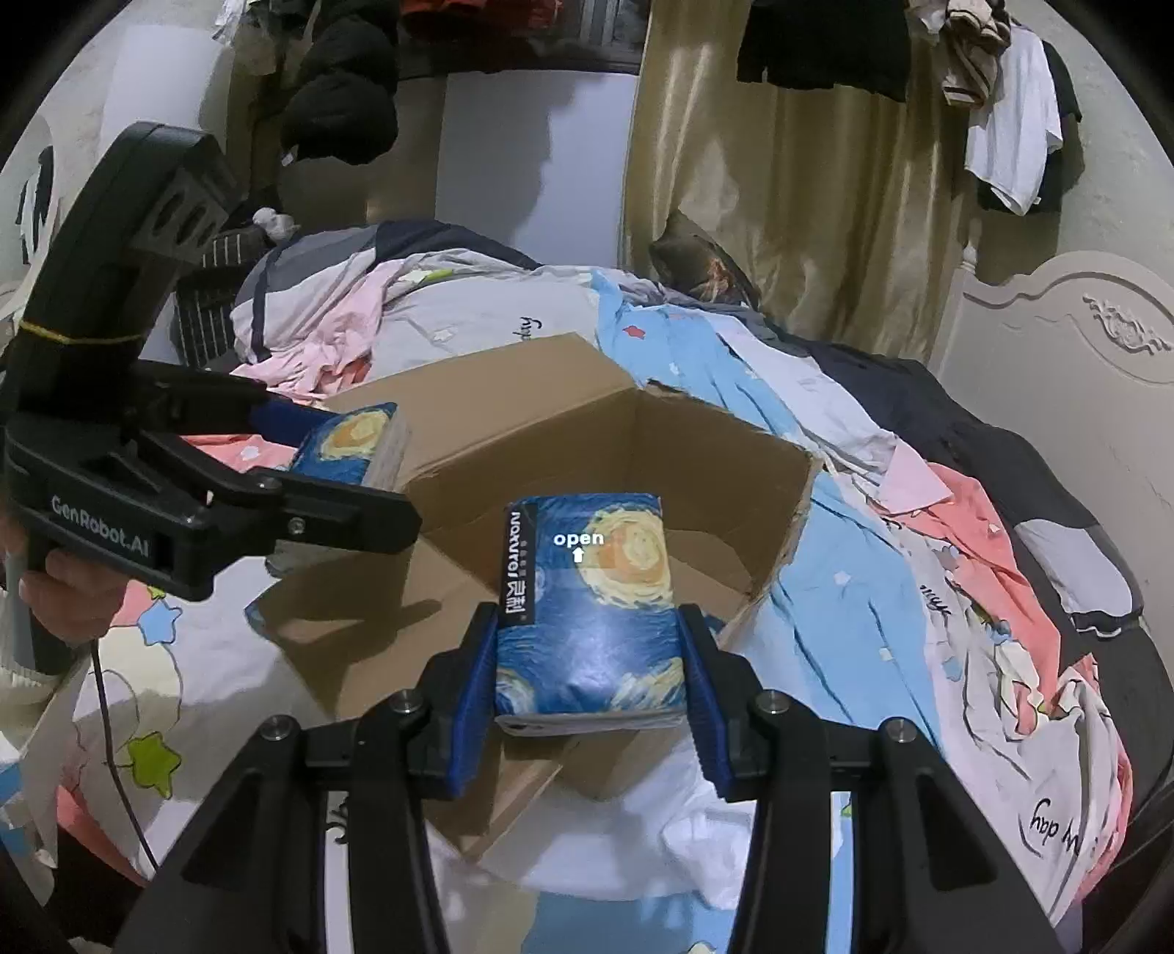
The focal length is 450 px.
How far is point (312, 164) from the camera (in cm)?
104.2
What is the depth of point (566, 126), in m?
1.02
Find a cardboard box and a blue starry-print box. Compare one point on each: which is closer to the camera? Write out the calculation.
Cardboard box: at (544, 415), depth: about 29.4 cm
Blue starry-print box: at (588, 643), depth: about 10.1 cm
Depths: 10.1 < 29.4
Answer: blue starry-print box
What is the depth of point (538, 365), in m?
0.33
